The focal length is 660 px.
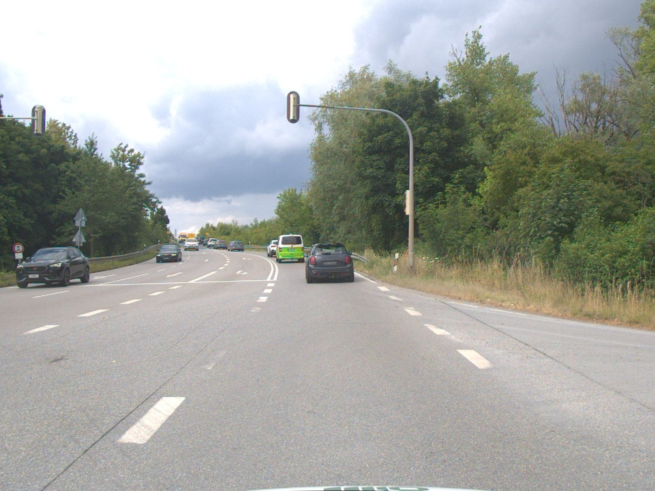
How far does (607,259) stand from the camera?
15419 millimetres

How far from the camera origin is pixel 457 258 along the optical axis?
23677mm

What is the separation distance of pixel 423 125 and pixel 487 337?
88.0ft

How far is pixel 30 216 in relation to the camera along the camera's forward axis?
52.3m

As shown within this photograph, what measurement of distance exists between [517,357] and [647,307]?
666 cm

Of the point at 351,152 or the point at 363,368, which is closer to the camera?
the point at 363,368

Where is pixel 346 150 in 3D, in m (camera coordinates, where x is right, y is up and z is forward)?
(1.17, 5.57, 40.51)

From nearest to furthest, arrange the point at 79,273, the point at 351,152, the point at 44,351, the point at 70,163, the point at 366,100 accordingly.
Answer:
the point at 44,351, the point at 79,273, the point at 351,152, the point at 366,100, the point at 70,163

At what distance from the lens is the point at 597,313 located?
13895 mm

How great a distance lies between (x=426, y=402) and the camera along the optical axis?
6.41m

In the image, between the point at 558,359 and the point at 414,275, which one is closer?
the point at 558,359

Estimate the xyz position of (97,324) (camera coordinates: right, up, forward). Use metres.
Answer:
(-4.32, -1.42, 12.53)

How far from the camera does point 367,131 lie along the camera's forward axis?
3723cm

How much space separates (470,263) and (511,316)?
9.84 metres

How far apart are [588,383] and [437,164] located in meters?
29.0

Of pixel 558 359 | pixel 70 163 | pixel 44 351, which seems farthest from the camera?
pixel 70 163

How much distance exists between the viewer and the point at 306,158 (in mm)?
52749

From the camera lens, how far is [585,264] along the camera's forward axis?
16.2 m

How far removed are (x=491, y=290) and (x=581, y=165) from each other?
7416 mm

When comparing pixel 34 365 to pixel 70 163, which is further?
pixel 70 163

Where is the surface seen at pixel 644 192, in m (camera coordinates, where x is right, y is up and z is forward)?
(11.31, 1.81, 23.34)

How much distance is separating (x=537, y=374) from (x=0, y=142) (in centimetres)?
5220

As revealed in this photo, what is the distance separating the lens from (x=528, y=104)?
37052mm
